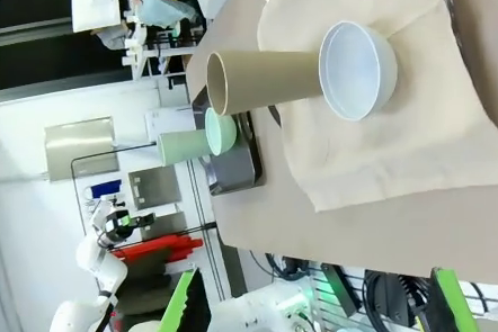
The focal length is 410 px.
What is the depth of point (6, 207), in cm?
351.0
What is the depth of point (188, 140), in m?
1.011
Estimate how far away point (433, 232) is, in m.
0.464
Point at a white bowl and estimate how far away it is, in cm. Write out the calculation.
Location: (356, 61)
Opposite edges: (358, 24), (358, 119)
Apparent size = 119 − 24 = 95 px
Real size ≈ 11.2 cm
Depth = focal length × real size ÷ apparent size = 410 × 11.2 ÷ 95 = 48.3 cm
